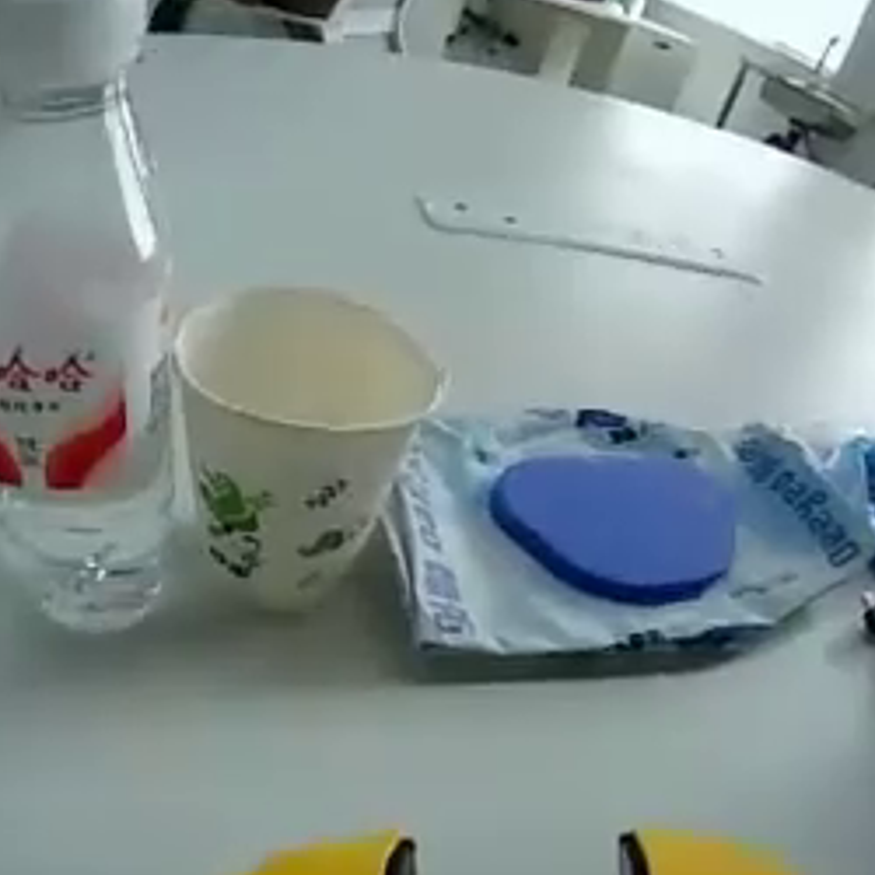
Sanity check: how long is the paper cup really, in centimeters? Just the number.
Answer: 8.7
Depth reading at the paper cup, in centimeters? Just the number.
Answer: 21.4
